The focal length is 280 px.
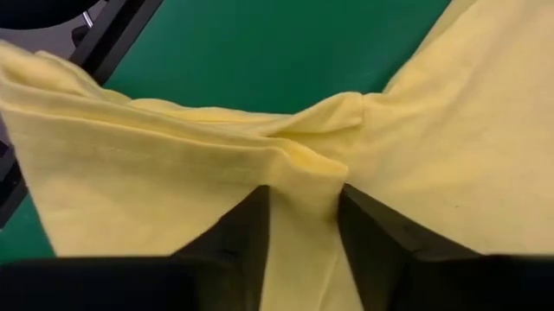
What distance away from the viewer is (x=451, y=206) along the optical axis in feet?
0.369

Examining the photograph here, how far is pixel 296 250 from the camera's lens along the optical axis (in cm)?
11.6

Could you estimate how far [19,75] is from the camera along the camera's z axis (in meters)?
0.110

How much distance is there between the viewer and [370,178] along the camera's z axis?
112 mm

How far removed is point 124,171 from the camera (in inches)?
4.53

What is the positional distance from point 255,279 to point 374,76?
8.8cm

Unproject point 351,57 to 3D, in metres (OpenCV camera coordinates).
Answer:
(0.031, -0.040, 0.113)

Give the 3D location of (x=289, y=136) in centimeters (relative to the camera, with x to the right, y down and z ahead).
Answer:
(0.5, -0.8, 11.1)

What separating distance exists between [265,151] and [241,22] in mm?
55

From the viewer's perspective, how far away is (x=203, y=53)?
0.117 meters

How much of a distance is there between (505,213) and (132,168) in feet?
0.500

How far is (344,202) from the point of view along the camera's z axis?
0.098m

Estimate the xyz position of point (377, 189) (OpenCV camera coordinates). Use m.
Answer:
(0.041, 0.014, 0.113)

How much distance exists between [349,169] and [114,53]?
111mm

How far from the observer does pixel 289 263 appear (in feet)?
0.384

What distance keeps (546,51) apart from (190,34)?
0.140 metres

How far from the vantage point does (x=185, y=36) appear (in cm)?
11.7

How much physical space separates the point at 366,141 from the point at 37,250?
0.156 m
